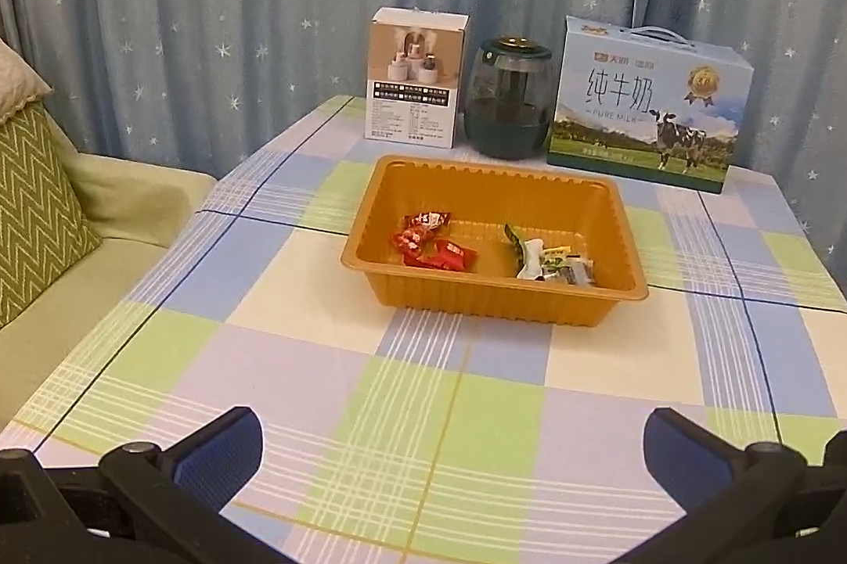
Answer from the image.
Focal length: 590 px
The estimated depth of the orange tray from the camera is 0.67 metres.
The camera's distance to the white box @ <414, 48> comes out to 0.79 metres.
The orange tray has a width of 0.28 metres.
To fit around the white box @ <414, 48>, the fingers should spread 0.14 metres.
